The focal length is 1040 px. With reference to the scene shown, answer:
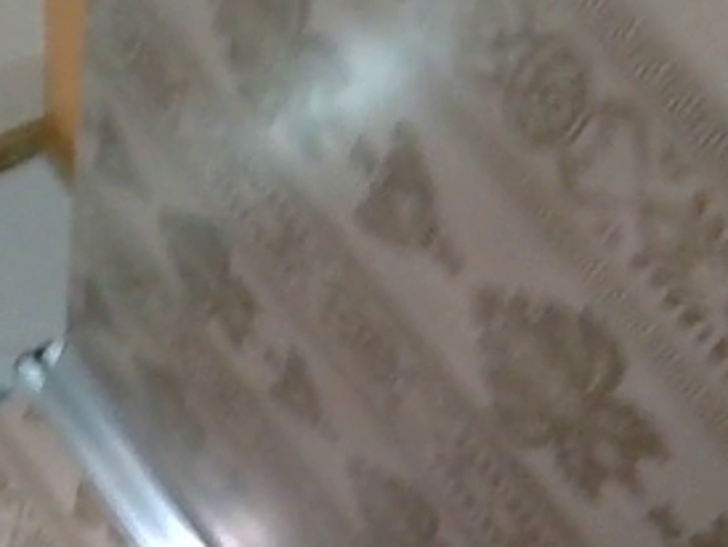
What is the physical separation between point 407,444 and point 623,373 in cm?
12.1

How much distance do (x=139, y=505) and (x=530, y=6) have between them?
0.470 m

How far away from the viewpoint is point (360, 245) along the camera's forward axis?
1.113 feet

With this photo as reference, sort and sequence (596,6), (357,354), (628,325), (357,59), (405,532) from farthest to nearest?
(405,532), (357,354), (357,59), (628,325), (596,6)

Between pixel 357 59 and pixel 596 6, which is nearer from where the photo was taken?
pixel 596 6

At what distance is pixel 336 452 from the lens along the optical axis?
1.387 feet

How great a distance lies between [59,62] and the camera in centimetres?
201.4

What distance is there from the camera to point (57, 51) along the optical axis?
1.996m

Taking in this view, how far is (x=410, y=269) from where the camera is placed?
32.3 centimetres

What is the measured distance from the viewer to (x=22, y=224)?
7.710 feet

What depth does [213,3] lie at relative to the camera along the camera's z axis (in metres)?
0.341

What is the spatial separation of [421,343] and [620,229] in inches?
3.99

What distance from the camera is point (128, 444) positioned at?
0.639 meters

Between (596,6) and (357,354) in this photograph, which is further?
(357,354)

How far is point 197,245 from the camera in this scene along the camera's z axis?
1.422 ft

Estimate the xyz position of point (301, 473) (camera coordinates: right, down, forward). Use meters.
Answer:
(-0.028, 0.090, 0.461)

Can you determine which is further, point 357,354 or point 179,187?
point 179,187

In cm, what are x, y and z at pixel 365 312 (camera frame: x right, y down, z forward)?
(0.0, 1.4, 35.4)

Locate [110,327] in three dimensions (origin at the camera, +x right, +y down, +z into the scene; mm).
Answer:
(-141, 30, 569)

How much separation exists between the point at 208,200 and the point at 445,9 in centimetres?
16.9

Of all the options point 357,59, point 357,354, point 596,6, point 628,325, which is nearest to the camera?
point 596,6

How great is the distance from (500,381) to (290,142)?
0.337ft

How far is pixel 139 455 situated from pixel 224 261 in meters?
0.259
